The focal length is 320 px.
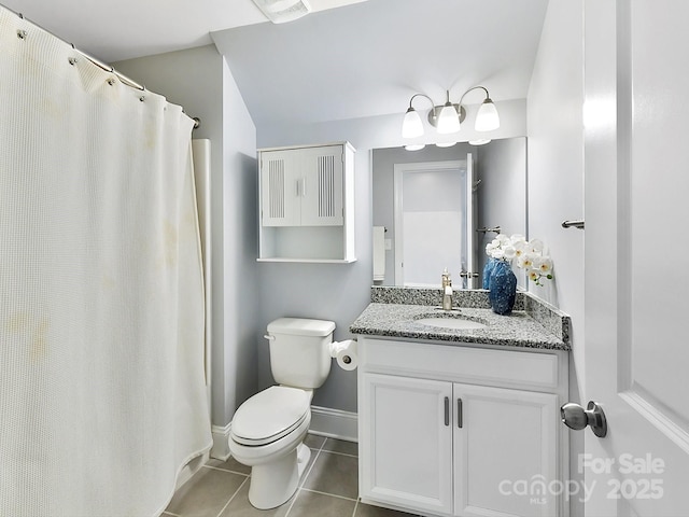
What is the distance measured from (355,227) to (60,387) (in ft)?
4.97

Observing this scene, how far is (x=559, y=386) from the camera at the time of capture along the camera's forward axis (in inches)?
46.2

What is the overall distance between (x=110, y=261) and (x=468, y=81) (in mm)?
1907

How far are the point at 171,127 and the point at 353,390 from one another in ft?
5.84

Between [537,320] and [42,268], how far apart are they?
6.32 feet

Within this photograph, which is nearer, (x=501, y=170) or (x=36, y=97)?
(x=36, y=97)

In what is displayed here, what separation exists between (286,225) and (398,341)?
1.01 meters

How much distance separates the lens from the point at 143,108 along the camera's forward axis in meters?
1.42

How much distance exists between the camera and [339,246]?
6.75ft

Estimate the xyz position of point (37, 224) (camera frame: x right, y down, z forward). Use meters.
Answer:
(-0.98, -0.11, 1.03)

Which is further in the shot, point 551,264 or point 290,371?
point 290,371

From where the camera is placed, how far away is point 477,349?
4.12 ft

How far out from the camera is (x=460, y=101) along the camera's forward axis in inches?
70.9

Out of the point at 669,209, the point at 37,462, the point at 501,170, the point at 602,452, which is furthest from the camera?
the point at 501,170

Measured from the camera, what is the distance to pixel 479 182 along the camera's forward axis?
181 centimetres

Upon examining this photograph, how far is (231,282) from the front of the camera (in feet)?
6.23

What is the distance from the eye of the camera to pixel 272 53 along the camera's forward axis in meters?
1.76

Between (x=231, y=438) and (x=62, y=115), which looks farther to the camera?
(x=231, y=438)

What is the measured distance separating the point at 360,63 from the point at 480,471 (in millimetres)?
1992

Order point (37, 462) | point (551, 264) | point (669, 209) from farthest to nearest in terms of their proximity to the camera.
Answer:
point (551, 264) > point (37, 462) > point (669, 209)

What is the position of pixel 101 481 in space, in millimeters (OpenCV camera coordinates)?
(-902, 830, 1195)

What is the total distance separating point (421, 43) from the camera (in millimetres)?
1604

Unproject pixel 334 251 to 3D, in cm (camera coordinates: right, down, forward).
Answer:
(-7, -4, 207)
